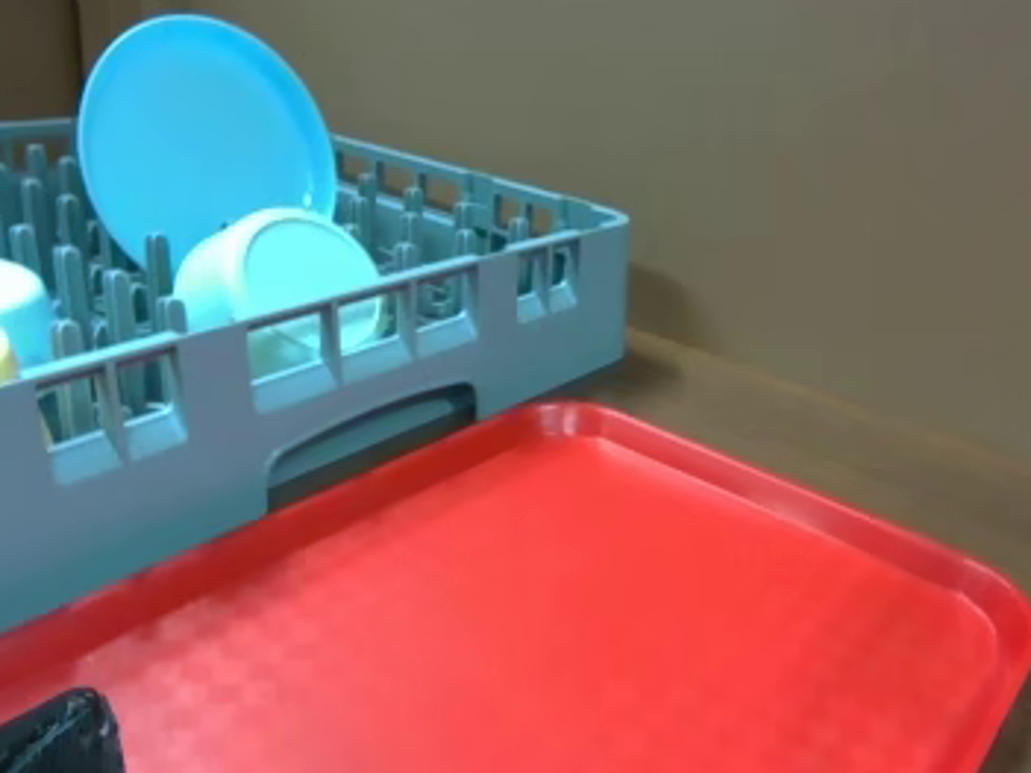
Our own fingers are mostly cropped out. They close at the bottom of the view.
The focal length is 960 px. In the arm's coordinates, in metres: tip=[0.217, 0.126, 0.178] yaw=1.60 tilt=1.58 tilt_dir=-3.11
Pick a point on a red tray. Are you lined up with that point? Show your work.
Red tray: pixel (565, 680)
Going straight down, the gripper lands: below the picture
Gap right in the picture ≈ 0.012 m
Gap up in the picture ≈ 0.223 m
Picture right, in the arm's axes = (cos(yaw), sin(yaw)) = (cos(1.60), sin(1.60)) = (-0.029, 1.000)
Picture up, in the arm's axes = (-sin(yaw), cos(yaw)) = (-1.000, -0.029)
Move = gap right · picture right + gap up · picture up = 0.012 · (-0.029, 1.000) + 0.223 · (-1.000, -0.029) = (-0.223, 0.006) m
Goal = tip + move = (0.217, 0.126) + (-0.223, 0.006) = (-0.006, 0.132) m
Length of the move = √((-0.223)² + 0.006²) = 0.223 m
Lined up (within 0.02 m)? 0.223 ≥ 0.02, so no
